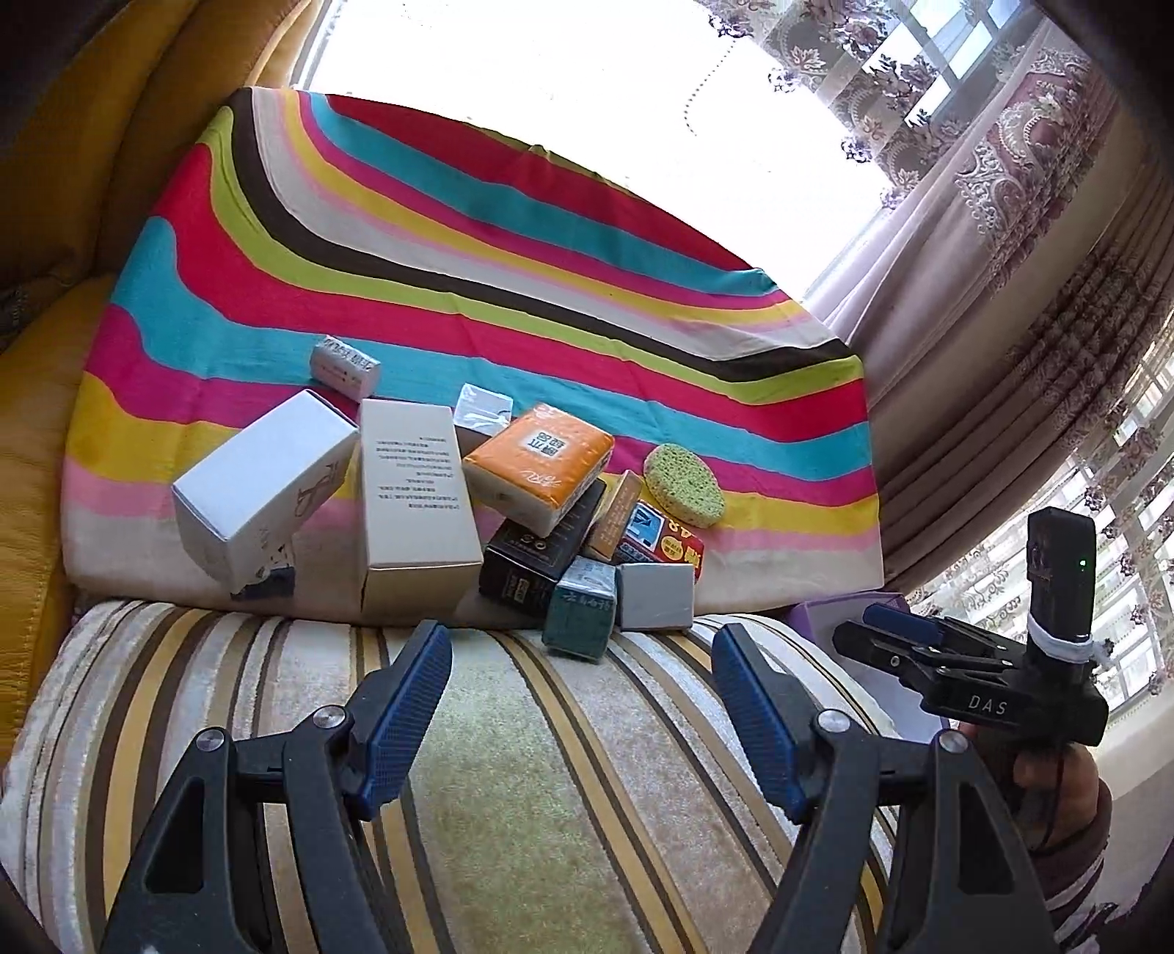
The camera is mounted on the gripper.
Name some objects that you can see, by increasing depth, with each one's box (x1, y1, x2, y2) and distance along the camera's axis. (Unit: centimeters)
- small white box: [172, 390, 358, 592], 12.7 cm
- beige cardboard box: [360, 399, 482, 625], 17.1 cm
- dark green box: [542, 557, 618, 661], 18.1 cm
- black box: [478, 479, 606, 618], 20.6 cm
- orange tissue pack: [463, 404, 614, 537], 20.6 cm
- small white box: [618, 563, 694, 630], 22.4 cm
- small white box: [310, 335, 381, 402], 23.9 cm
- small white box: [453, 383, 513, 457], 24.4 cm
- brown box: [583, 470, 643, 563], 25.8 cm
- red yellow box: [614, 500, 704, 580], 27.7 cm
- green round sponge: [643, 444, 725, 528], 35.0 cm
- purple box: [784, 591, 949, 742], 37.4 cm
- colorful striped cloth: [63, 89, 882, 620], 44.3 cm

